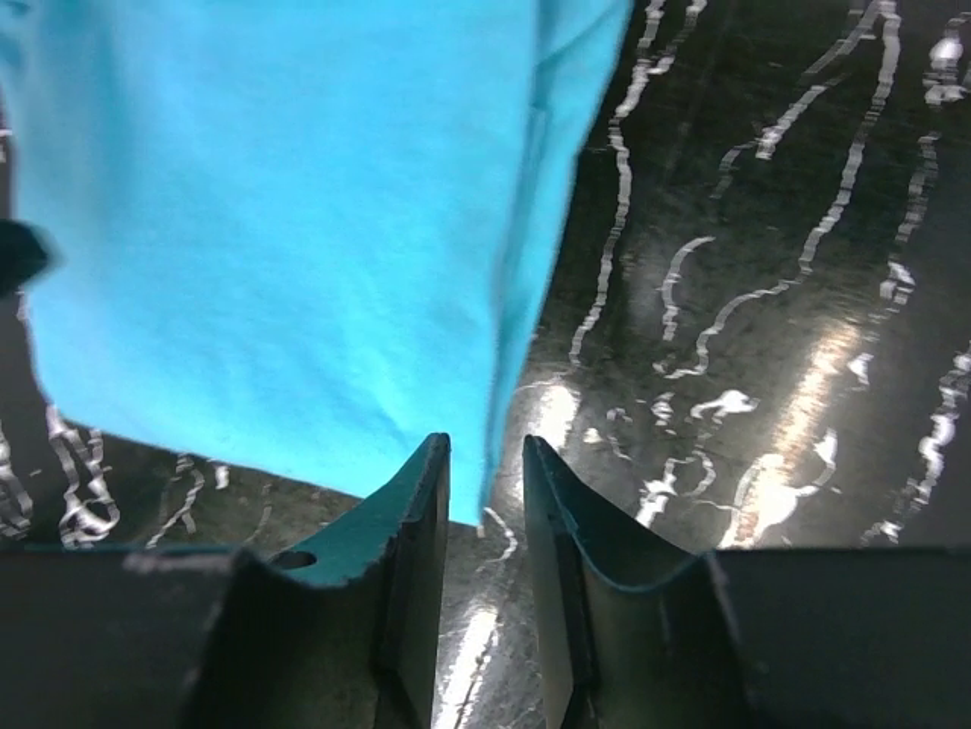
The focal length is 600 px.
The gap between the jaw tips and the turquoise cloth at (298, 201) is about 0.113m.
